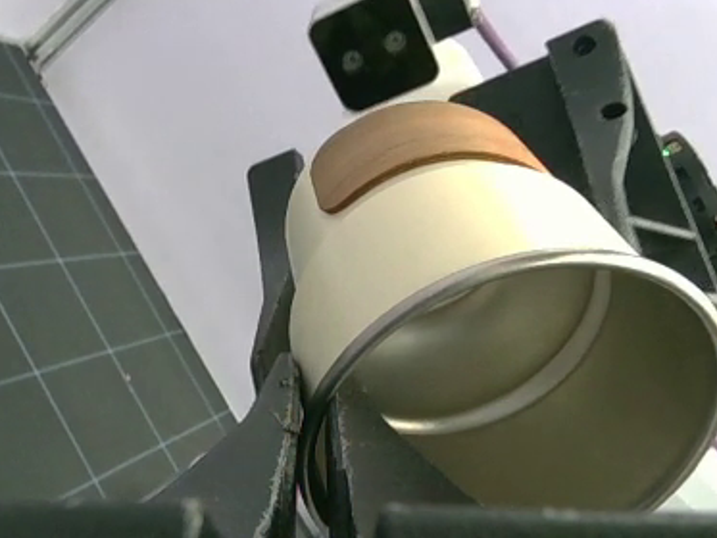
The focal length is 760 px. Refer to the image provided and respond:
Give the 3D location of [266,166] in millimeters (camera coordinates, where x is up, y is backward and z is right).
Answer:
(39, -285, -35)

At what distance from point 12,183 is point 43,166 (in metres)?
0.067

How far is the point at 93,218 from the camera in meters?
0.857

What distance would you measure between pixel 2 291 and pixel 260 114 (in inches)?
14.64

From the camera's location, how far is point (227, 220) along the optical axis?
3.069ft

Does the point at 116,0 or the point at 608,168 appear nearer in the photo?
the point at 608,168

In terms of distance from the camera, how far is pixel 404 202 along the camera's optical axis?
0.137 m

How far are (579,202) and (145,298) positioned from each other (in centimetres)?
77.1

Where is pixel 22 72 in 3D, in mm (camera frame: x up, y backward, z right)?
(239, -902, -409)

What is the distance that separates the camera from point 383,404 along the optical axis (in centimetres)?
18.0

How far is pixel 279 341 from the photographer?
0.208 metres

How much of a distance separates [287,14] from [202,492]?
865 mm

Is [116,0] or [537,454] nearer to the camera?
[537,454]

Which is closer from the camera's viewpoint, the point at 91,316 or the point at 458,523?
the point at 458,523

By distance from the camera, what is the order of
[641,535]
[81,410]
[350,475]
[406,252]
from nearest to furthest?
1. [641,535]
2. [350,475]
3. [406,252]
4. [81,410]

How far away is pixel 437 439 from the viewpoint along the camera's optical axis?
0.587 feet

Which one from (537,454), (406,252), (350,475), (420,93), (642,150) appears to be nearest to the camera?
(350,475)

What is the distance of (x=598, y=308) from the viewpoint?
6.72 inches

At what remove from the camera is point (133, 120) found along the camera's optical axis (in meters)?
0.961

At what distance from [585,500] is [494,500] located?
0.75 inches

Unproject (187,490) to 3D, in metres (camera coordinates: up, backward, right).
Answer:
(-0.025, -0.083, -0.019)

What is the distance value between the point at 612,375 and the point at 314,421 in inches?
3.00

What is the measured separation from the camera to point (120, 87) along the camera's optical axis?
0.963 metres
